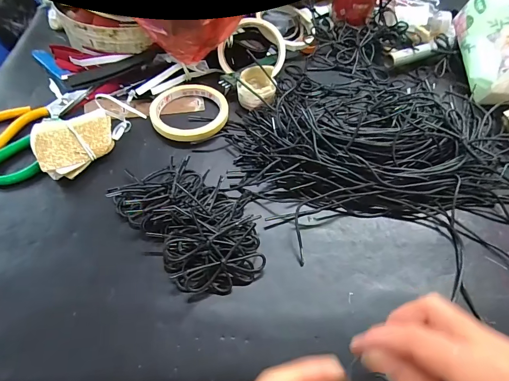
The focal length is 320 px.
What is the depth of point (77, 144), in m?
0.336
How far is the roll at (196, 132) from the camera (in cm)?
39.7
